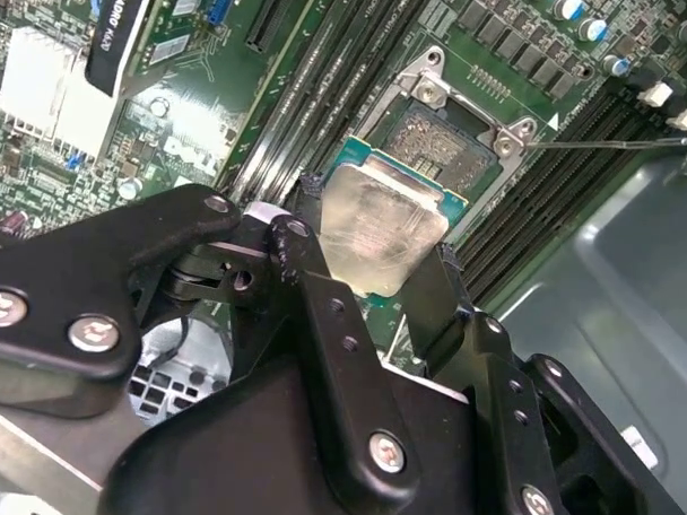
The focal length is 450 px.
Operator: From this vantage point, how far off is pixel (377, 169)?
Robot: Around 13.8 cm
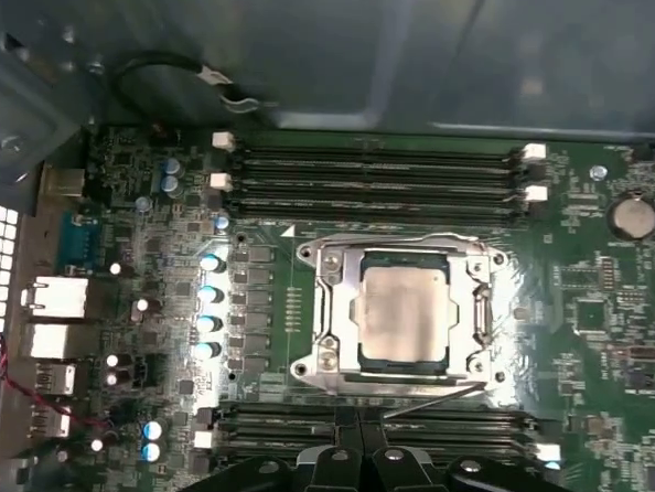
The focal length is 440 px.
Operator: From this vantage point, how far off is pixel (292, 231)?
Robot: Around 21.5 cm
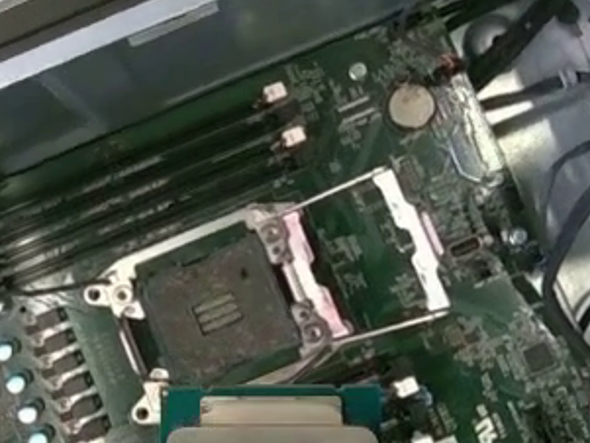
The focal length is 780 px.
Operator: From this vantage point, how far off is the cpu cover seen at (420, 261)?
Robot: Around 30.4 cm
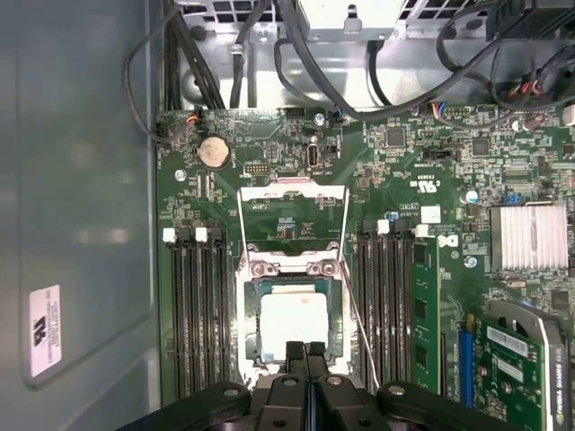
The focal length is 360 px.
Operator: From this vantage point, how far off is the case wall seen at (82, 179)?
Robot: Around 15.6 cm
